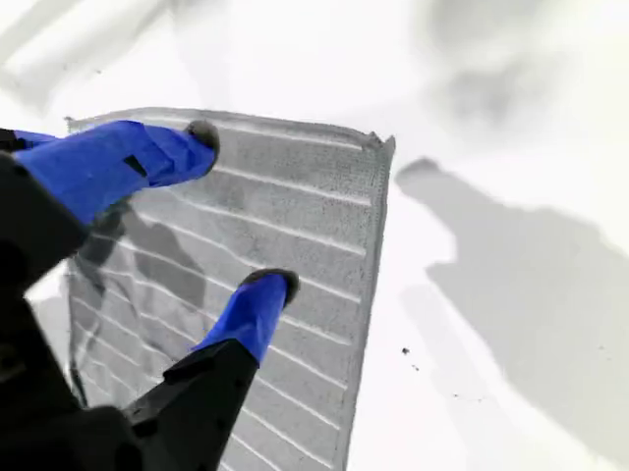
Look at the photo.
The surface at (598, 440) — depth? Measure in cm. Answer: 16.7
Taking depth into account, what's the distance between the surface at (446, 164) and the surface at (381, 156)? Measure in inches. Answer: 1.1
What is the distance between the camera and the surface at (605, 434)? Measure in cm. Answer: 16.5
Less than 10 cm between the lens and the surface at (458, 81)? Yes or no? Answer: No.
